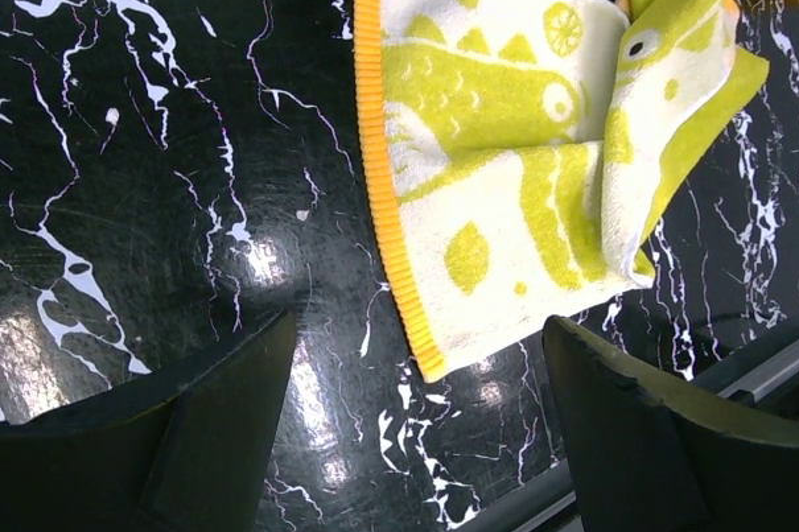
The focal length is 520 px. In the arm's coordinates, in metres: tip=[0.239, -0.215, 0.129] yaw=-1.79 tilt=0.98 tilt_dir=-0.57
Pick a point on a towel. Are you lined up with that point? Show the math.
Towel: at (535, 127)
Where the gripper would land if lowered vertically: (308, 308)
Offset right in the picture: about 0.136 m
Offset up in the picture: about 0.110 m
Picture right, in the arm's axes = (cos(yaw), sin(yaw)) = (cos(-1.79), sin(-1.79)) = (-0.217, -0.976)
Picture up, in the arm's axes = (-sin(yaw), cos(yaw)) = (0.976, -0.217)
Move = offset right * picture right + offset up * picture up = 0.136 * (-0.217, -0.976) + 0.110 * (0.976, -0.217) = (0.078, -0.157) m
New position = tip + move = (0.239, -0.215) + (0.078, -0.157) = (0.317, -0.372) m
Distance to move = sqrt(0.078^2 + (-0.157)^2) = 0.175 m
Lined up (within 0.02 m)? 0.175 >= 0.02, so no
